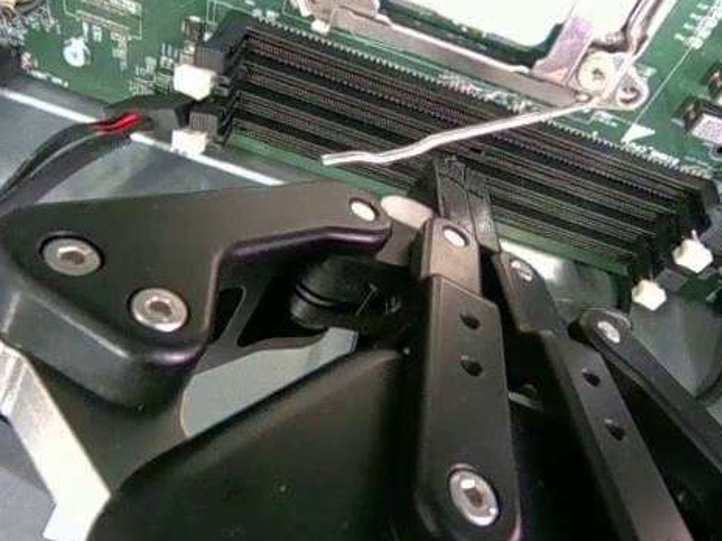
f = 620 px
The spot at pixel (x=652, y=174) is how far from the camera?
Around 6.4 in
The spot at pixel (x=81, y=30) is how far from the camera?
Around 6.8 in
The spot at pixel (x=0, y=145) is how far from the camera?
Around 7.0 in
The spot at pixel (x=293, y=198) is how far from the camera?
Around 4.2 in
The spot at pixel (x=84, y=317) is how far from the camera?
Around 2.7 in
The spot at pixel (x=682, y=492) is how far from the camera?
Around 3.7 in
